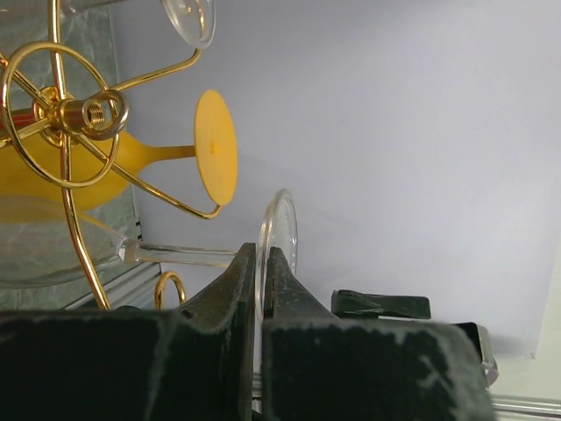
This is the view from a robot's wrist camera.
Prompt: Looking at this photo, is the spot at (493, 346) or the spot at (388, 367) farther from where the picture was taken? Reply in plain English.
Response: Comparing the spot at (493, 346) with the spot at (388, 367), the object at greater depth is the spot at (493, 346).

Prompt: i need the depth for the spot at (373, 67)
Reply in plain English.
Response: The camera is separated from the spot at (373, 67) by 640 mm.

Prompt: how far between the spot at (204, 22) and the spot at (172, 31)
Reply in plain English.
Response: Between the spot at (204, 22) and the spot at (172, 31), the distance is 557 mm.

Prompt: What's the z-distance of the spot at (204, 22) from the camera? Reply in plain English.
Response: The spot at (204, 22) has a depth from the camera of 206 mm.

Prompt: depth from camera for the spot at (244, 203)
Reply in plain English.
Response: The distance from the camera to the spot at (244, 203) is 729 mm.

Prompt: Please determine how far apart the spot at (244, 203) and the spot at (392, 15) are. Reply in plain English.
Response: The Euclidean distance from the spot at (244, 203) to the spot at (392, 15) measures 453 mm.

